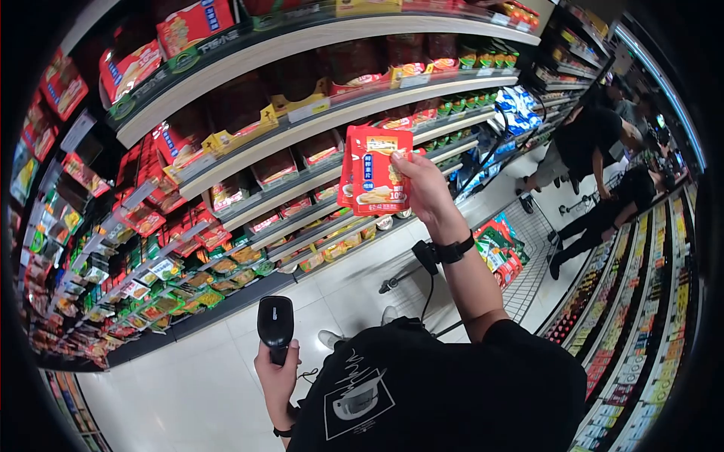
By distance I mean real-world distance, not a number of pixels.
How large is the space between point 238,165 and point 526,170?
9.061 ft

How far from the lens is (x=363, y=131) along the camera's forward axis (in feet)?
1.274

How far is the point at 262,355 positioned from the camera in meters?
0.339

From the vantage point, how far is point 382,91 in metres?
0.500

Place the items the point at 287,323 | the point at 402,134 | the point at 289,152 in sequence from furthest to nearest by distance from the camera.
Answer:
the point at 289,152 → the point at 402,134 → the point at 287,323

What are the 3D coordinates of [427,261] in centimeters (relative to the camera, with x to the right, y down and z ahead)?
(12.4, 6.4, 42.4)

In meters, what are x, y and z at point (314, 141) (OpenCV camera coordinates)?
(-0.135, -0.247, 0.625)

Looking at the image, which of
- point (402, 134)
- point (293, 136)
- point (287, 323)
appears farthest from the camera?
point (293, 136)

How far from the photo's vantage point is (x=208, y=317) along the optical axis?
1.318 m

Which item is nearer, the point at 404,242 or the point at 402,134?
the point at 402,134

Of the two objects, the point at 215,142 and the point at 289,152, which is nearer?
the point at 215,142

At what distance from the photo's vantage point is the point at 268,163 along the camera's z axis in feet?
2.001

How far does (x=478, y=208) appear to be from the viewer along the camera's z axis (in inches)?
77.71

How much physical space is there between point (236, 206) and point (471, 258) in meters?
0.606

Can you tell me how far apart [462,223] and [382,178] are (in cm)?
16.4

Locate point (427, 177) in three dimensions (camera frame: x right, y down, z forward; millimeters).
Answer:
(112, -84, 373)

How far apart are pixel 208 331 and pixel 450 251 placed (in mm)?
1706

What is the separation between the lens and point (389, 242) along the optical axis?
1615mm

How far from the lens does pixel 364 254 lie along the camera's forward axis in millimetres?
1601

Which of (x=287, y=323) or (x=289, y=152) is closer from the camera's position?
(x=287, y=323)

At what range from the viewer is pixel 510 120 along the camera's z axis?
915 millimetres

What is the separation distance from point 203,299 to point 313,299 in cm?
73.5

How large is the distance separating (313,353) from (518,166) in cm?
271.4
